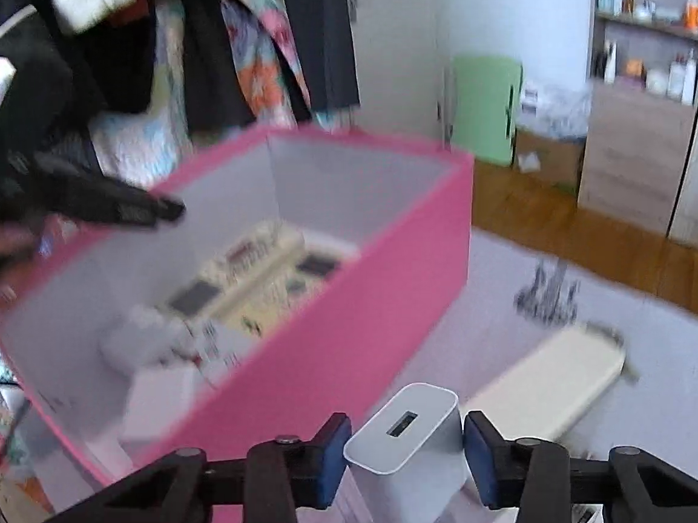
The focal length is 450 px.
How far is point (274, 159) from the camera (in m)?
0.387
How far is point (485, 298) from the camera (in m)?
0.346
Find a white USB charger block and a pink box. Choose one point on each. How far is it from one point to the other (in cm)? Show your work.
White USB charger block: at (406, 458), depth ~ 11.3 cm
Pink box: at (393, 198), depth ~ 35.8 cm
Offset in the image plane ~ 13.7 cm
Depth offset = 35.8 - 11.3 = 24.5 cm
Total distance = sqrt(offset in the image plane**2 + depth offset**2) = sqrt(13.7**2 + 24.5**2) = 28.1 cm
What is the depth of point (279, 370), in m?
0.174
